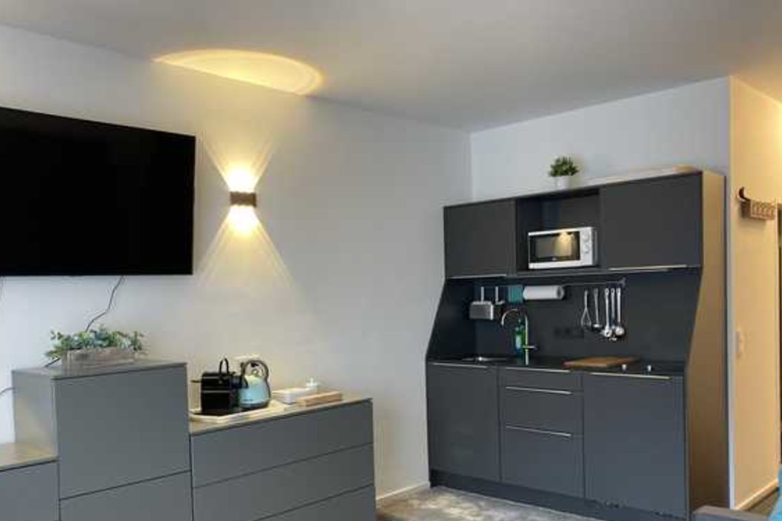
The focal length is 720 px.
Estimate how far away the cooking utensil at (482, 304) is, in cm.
543.2
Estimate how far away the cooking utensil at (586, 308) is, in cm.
486.8
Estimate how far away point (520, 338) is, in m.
5.112
